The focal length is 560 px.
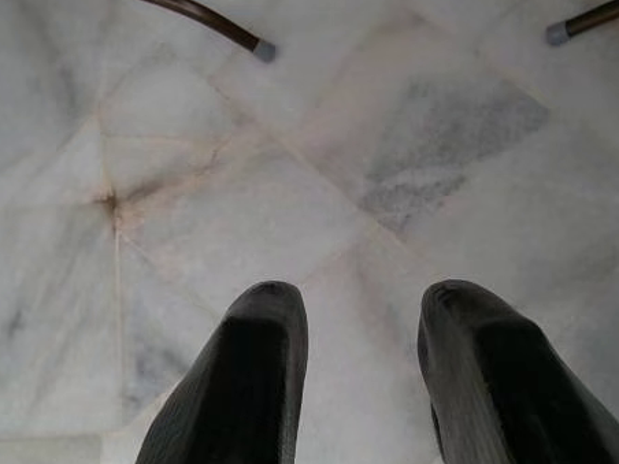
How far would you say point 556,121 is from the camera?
717mm

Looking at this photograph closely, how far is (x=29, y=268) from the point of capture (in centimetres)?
81.8

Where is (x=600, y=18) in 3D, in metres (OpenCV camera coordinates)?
(0.374, -0.274, 0.711)

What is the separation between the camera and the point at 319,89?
0.787 m

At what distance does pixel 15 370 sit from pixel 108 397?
0.506ft

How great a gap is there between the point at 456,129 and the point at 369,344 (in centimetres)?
30.6

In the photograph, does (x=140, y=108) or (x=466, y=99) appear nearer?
(x=466, y=99)

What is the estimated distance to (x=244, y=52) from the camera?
0.828 m

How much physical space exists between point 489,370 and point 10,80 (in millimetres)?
1007

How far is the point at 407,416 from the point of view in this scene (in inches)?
26.19

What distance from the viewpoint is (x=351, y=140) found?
2.486 ft

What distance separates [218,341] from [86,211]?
81.0cm

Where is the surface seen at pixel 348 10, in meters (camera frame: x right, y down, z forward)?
(0.057, -0.323, 0.820)

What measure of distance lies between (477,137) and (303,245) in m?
0.269

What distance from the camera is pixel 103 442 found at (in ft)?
2.406

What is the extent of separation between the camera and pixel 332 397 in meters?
0.686

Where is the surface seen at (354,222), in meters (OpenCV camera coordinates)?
(0.059, -0.012, 0.730)

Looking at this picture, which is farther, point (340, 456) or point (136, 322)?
point (136, 322)

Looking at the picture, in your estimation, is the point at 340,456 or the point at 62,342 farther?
the point at 62,342

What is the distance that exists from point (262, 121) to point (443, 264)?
1.057 feet

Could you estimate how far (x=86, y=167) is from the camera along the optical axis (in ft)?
2.745
